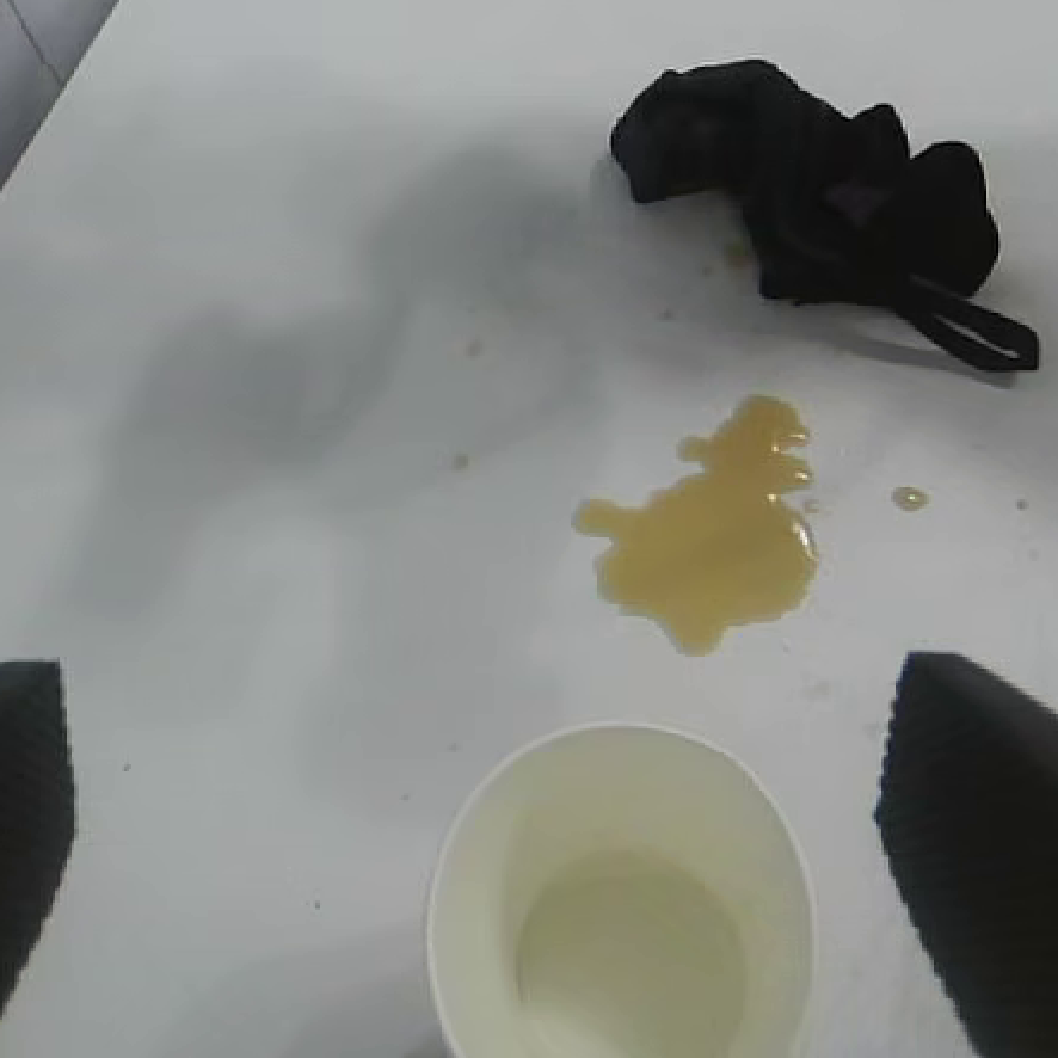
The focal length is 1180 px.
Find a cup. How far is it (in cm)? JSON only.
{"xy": [622, 908], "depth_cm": 28.0}
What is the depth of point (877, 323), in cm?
35.9
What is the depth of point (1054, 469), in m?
0.33
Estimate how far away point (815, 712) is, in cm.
30.4
